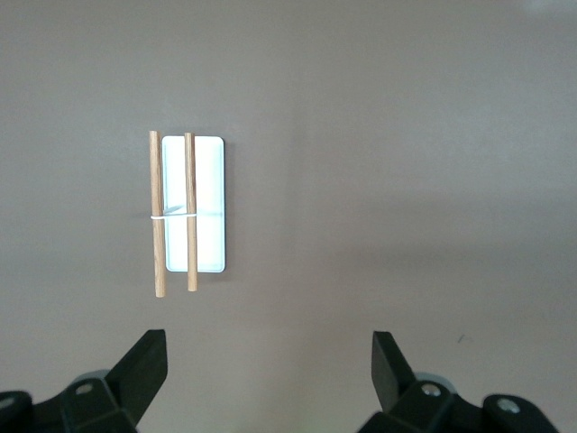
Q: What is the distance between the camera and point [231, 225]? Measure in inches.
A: Approximately 25 inches.
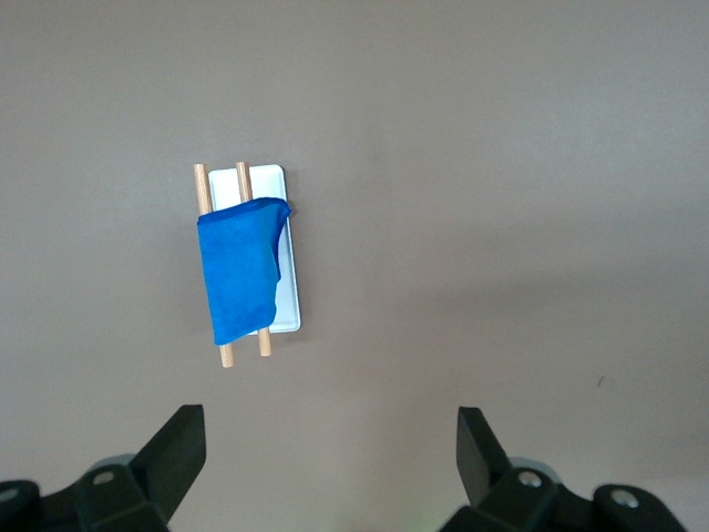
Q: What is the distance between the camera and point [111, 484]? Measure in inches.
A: Approximately 4 inches.
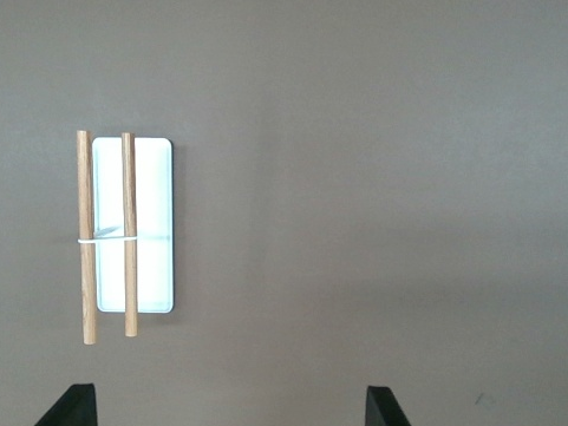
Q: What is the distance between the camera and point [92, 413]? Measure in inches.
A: Approximately 6 inches.
